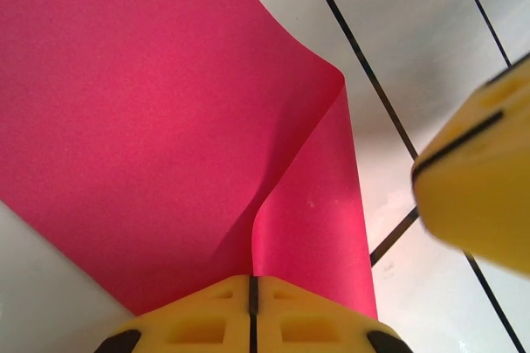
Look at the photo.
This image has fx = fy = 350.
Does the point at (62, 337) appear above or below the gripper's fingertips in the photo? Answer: In the photo, the point at (62, 337) is below the gripper's fingertips.
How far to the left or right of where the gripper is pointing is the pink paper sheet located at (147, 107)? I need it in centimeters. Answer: 2.9 cm left.
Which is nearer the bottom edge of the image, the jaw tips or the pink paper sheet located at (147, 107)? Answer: The jaw tips are closer to the bottom edge than the pink paper sheet located at (147, 107).
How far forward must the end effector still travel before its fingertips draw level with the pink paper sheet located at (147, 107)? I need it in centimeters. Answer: 2.2 cm in the pointing direction.
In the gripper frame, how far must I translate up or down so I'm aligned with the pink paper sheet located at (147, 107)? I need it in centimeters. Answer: You need 4.5 cm up.
